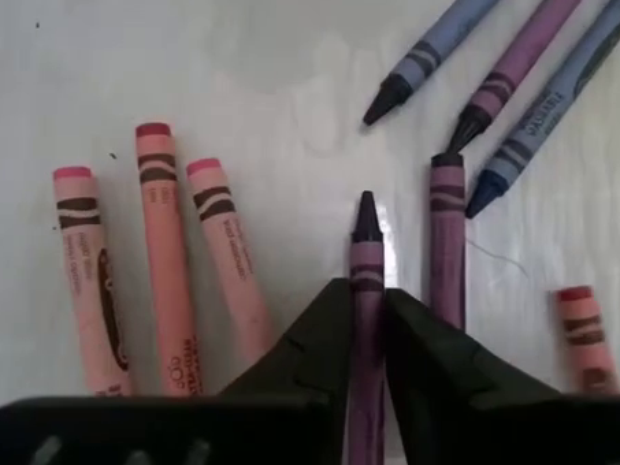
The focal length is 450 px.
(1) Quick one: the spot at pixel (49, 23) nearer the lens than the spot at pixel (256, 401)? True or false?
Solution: False.
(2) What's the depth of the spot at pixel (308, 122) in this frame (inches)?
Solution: 4.9 in.
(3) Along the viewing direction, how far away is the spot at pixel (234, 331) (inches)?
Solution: 4.4 in.
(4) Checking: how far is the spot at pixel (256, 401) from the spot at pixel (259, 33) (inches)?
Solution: 4.6 in.
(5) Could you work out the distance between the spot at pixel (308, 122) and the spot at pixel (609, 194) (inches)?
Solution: 3.4 in.
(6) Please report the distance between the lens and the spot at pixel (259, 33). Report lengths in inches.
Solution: 5.0 in.
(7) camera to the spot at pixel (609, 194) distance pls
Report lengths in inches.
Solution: 4.8 in.
